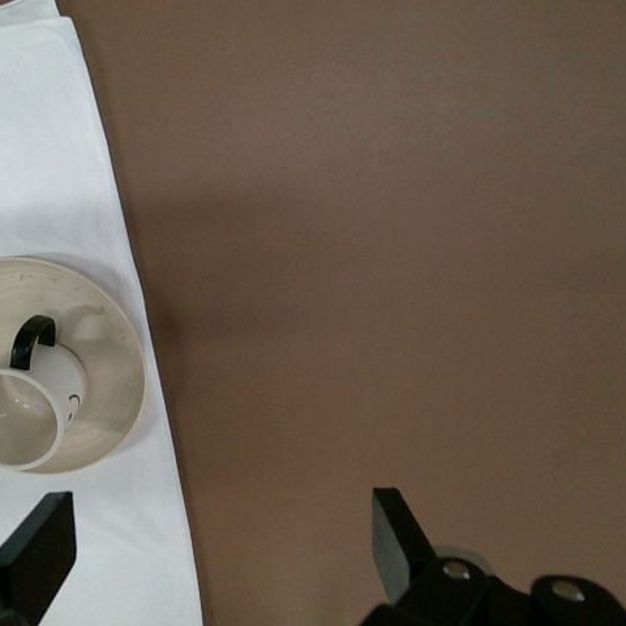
### Advance the TCP 0.7 metres along its approach direction: would it remain short of the cup?
No

### Which way is the cup from the fingertips, left or right, and how far? Report lengths in metres.
left 0.233

